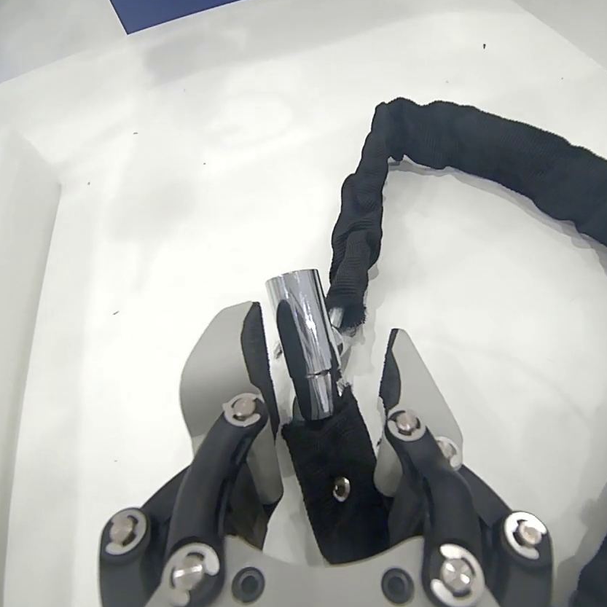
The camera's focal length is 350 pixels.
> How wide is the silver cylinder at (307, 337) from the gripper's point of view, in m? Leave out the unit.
0.018
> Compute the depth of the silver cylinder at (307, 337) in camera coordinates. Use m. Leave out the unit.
0.111
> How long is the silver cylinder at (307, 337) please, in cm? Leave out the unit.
4.6
